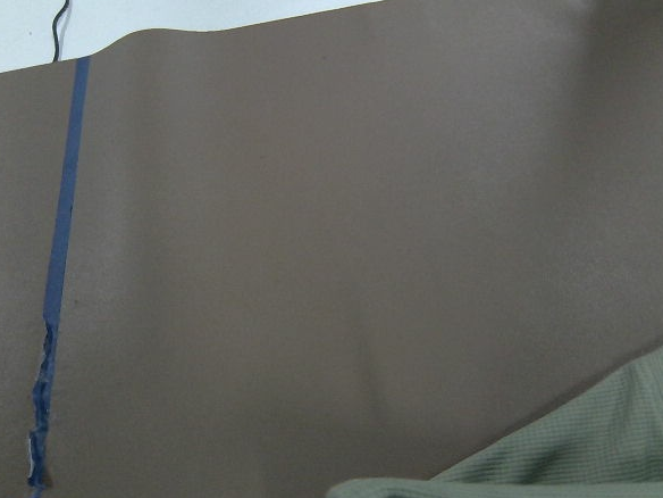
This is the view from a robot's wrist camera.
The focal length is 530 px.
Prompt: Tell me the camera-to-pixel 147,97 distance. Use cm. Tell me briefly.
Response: The camera is 35.4 cm from pixel 147,97.

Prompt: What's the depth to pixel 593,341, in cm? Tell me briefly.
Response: Roughly 24.6 cm from the viewpoint.

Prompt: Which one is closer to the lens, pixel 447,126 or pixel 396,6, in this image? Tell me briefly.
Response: Pixel 447,126 is in front.

